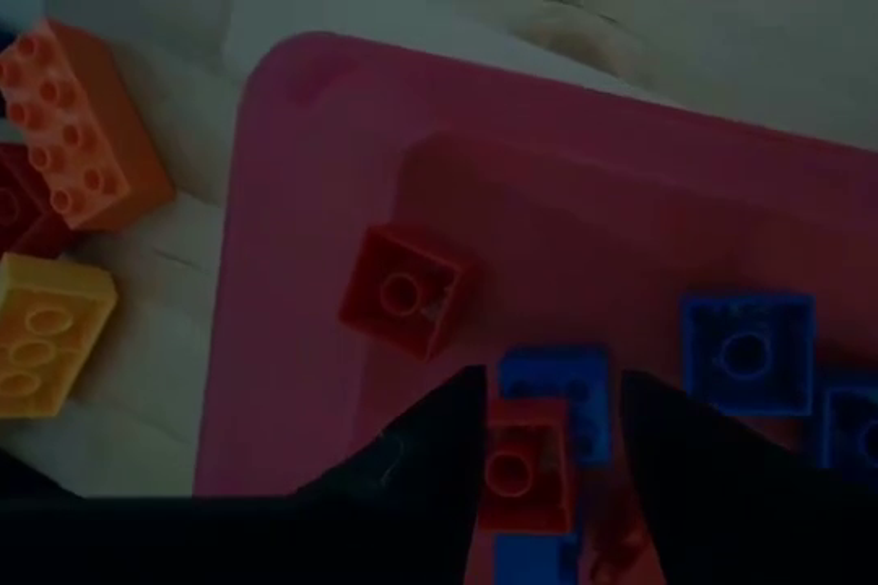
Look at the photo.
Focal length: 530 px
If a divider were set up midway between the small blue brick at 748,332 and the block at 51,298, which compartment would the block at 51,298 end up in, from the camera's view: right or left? left
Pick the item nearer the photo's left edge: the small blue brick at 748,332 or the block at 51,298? the block
